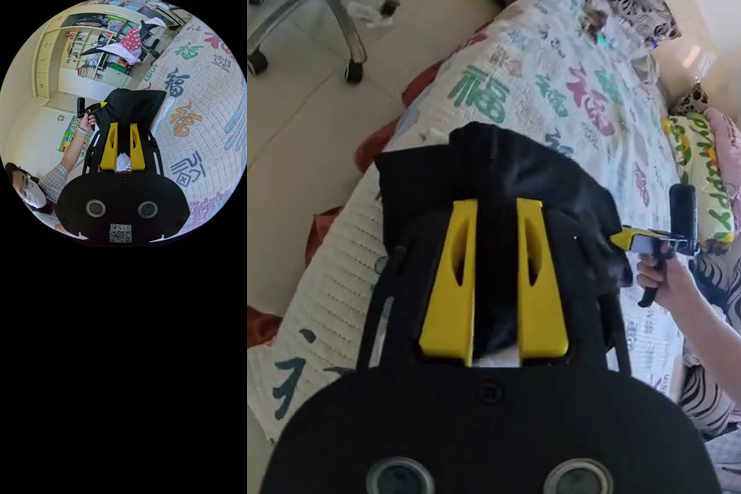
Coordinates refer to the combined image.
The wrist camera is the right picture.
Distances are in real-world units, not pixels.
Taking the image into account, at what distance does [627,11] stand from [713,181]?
49.12 inches

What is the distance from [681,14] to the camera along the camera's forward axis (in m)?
0.930

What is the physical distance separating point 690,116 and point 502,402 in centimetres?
212.1

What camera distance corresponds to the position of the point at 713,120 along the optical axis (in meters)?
1.232

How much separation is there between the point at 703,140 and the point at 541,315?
1926 millimetres

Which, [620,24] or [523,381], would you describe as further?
[620,24]

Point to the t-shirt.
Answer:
(494, 178)

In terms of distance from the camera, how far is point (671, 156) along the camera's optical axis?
3.853ft

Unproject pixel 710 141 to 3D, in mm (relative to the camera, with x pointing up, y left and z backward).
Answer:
(636, -1480, -1204)

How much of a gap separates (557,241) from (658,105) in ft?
5.611

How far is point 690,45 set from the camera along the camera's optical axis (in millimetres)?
1113

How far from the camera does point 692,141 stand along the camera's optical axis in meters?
1.212

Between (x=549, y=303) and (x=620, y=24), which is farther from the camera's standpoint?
(x=620, y=24)

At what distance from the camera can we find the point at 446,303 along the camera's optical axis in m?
0.078

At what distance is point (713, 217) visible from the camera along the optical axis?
1.107 m

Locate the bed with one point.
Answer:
(549,89)

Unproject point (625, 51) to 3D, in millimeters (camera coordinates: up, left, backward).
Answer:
(1048, -749, -989)

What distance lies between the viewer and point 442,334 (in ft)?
0.233

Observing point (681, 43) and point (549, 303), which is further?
point (681, 43)
